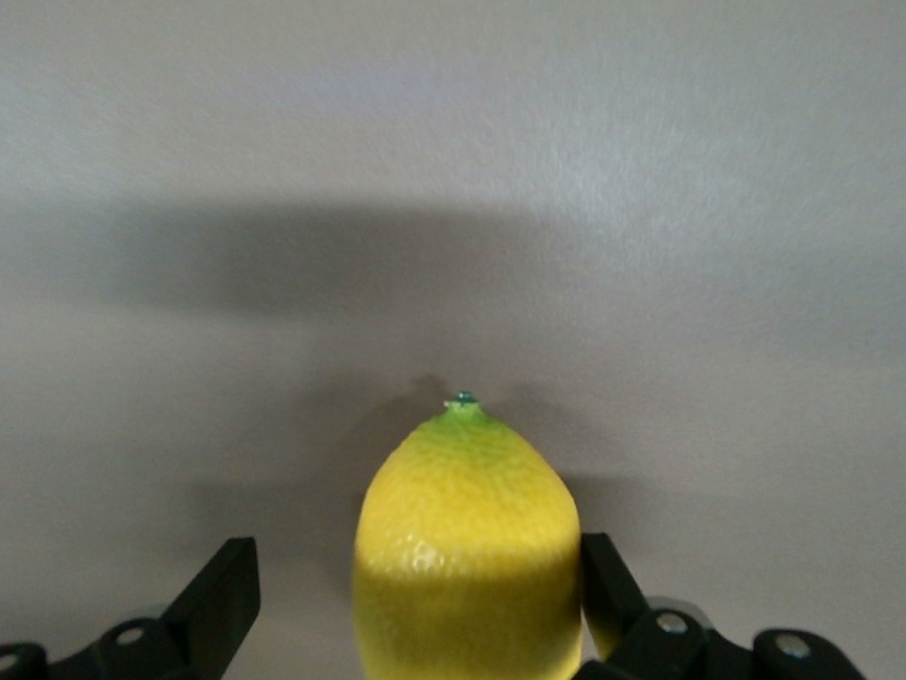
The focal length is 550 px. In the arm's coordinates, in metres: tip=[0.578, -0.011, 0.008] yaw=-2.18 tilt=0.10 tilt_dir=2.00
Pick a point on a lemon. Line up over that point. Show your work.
Lemon: pixel (467, 554)
Going straight down, the gripper lands at: (420, 541)
Offset right in the picture ≈ 0.016 m
Offset up in the picture ≈ 0.022 m (measured in the arm's xy plane; from this camera angle, the point appears below the landing spot)
Picture right, in the arm's axes = (cos(yaw), sin(yaw)) = (cos(-2.18), sin(-2.18)) = (-0.572, -0.820)
Picture up, in the arm's axes = (-sin(yaw), cos(yaw)) = (0.820, -0.572)
Move = offset right × picture right + offset up × picture up = 0.016 × (-0.572, -0.820) + 0.022 × (0.820, -0.572) = (0.009, -0.026) m
New position = tip + move = (0.578, -0.011) + (0.009, -0.026) = (0.587, -0.037) m
Length of the move = √(0.009² + (-0.026)²) = 0.028 m
Lined up before the move (within 0.02 m)? 0.028 ≥ 0.02, so no
